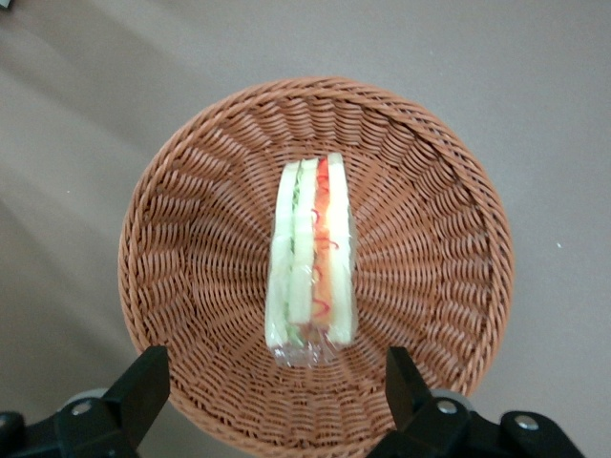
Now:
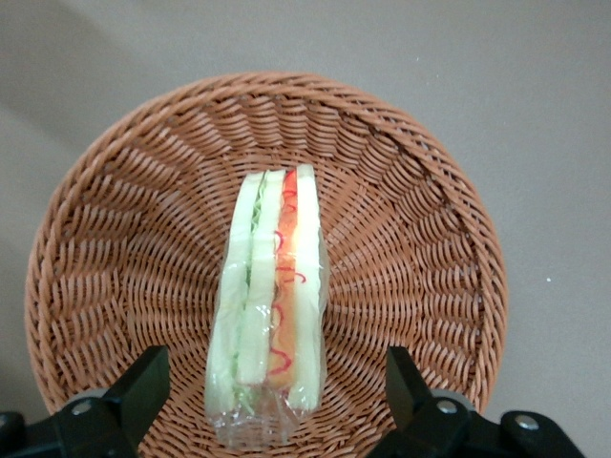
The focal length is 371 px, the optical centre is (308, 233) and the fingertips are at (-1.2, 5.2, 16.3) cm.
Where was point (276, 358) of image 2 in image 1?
[317, 305]
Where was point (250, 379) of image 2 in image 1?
[299, 320]
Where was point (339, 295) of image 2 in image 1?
[367, 263]
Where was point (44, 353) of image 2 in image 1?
[134, 313]
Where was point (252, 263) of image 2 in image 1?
[295, 235]
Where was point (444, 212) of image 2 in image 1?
[456, 187]
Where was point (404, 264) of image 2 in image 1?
[424, 235]
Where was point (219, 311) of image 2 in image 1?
[271, 272]
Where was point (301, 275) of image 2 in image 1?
[334, 243]
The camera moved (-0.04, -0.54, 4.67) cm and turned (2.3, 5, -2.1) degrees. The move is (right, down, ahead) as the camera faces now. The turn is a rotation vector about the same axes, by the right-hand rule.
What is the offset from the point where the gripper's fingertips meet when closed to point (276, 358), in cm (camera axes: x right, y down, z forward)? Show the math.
In image 1: (317, 305)
Lens distortion: small
Without the rotation = (317, 305) rotated by (-2.3, -5, 2.1) degrees = (282, 320)
Disparity in y = 320 − 358 = -38 px
Pixels from centre = 320 − 233 = 87 px
Depth = (focal length × move down − pixels from centre × move ahead) / disparity = (371 × (-0.54) − 87 × 4.67) / (-38) = (-200.34 − 406.29) / (-38) = -606.63 / (-38) = 16.0 cm
Right of the camera = (x − centre x) × depth / focal length = (276 − 308) × 16.0 / 371 = -1.4 cm
Down from the camera = (y − centre y) × depth / focal length = (358 − 233) × 16.0 / 371 = 5.4 cm
Offset = (right, down, depth) − fingertips = (-1.4, 5.4, 16.0) − (-1.2, 5.2, 16.3) = (-0.2, 0.2, -0.3) cm
Between the fingers? yes
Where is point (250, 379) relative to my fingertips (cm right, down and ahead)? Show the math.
In image 1: (299, 320)
Lens distortion: small
Without the rotation = (299, 320) rotated by (-2.3, -5, 2.1) degrees = (263, 335)
Disparity in y = 335 − 379 = -44 px
Pixels from centre = 335 − 233 = 102 px
Depth = (focal length × move down − pixels from centre × move ahead) / disparity = (371 × (-0.54) − 102 × 4.67) / (-44) = (-200.34 − 476.34) / (-44) = -676.68 / (-44) = 15.4 cm
Right of the camera = (x − centre x) × depth / focal length = (250 − 308) × 15.4 / 371 = -2.4 cm
Down from the camera = (y − centre y) × depth / focal length = (379 − 233) × 15.4 / 371 = 6.1 cm
Offset = (right, down, depth) − fingertips = (-2.4, 6.1, 15.4) − (-1.2, 5.2, 16.3) = (-1.2, 0.9, -0.9) cm
Between the fingers? yes
